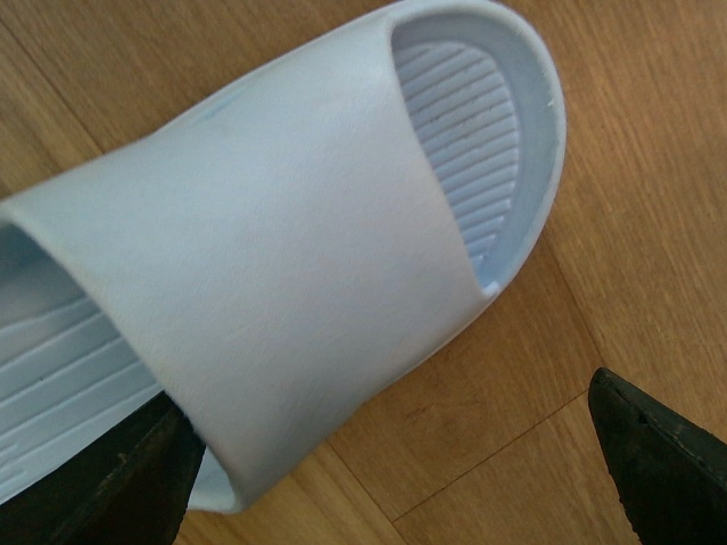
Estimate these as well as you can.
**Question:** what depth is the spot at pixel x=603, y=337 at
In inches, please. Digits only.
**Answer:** 6.9

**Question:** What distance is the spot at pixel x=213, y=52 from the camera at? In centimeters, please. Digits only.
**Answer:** 13.0

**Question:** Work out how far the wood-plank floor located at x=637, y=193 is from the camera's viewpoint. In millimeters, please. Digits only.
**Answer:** 166

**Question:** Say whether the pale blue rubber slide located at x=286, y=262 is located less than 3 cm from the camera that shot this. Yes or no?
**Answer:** no

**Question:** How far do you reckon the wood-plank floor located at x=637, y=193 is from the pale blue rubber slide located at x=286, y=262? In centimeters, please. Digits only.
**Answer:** 14.4

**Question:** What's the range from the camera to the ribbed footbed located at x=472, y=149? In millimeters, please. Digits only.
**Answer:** 135

